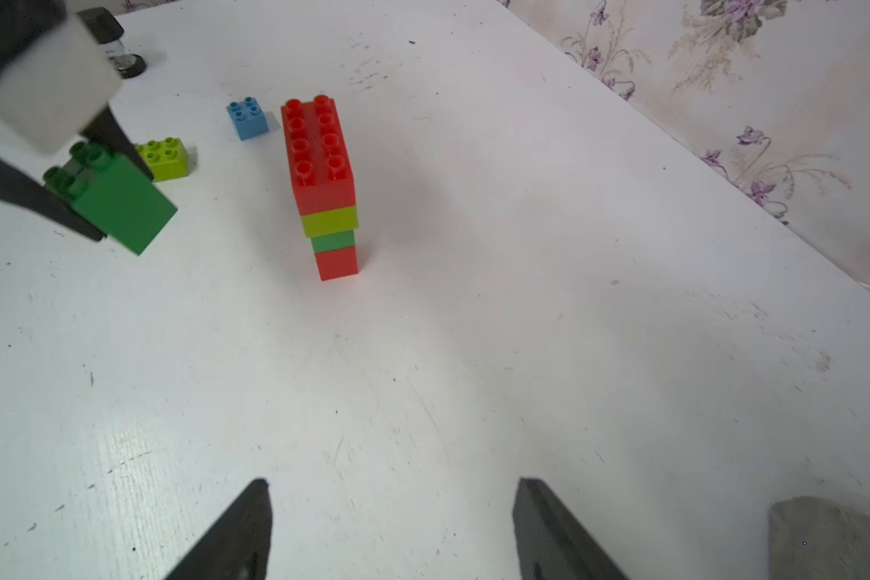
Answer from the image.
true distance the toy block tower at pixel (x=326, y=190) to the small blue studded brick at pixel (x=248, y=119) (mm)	246
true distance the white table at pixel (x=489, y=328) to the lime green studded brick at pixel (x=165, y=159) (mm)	332
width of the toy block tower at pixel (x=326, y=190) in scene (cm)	3.3
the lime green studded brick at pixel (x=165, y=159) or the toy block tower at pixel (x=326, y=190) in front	toy block tower
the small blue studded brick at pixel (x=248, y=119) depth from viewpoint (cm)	40.0
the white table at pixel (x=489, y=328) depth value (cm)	30.9
